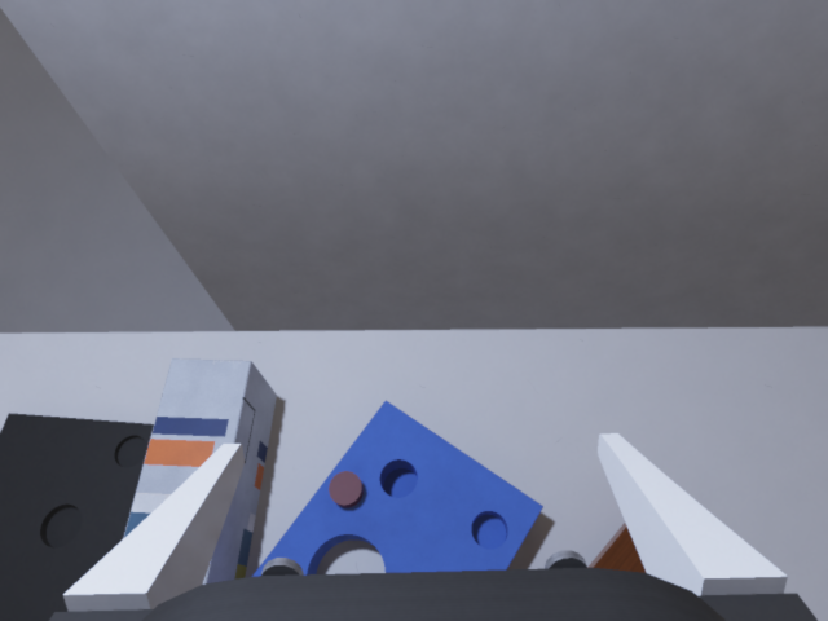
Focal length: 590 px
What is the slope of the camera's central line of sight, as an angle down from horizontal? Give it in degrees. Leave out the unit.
62

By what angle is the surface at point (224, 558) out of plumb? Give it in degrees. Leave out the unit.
0

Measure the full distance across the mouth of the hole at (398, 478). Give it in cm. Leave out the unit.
3

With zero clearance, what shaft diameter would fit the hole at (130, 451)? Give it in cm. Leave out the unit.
3

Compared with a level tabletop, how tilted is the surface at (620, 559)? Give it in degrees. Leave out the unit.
22

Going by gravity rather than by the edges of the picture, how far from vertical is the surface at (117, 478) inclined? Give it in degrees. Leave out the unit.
90

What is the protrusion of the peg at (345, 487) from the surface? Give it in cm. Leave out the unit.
1

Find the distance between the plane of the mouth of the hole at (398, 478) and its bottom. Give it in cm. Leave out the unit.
3

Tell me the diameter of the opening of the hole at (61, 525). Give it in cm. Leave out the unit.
3

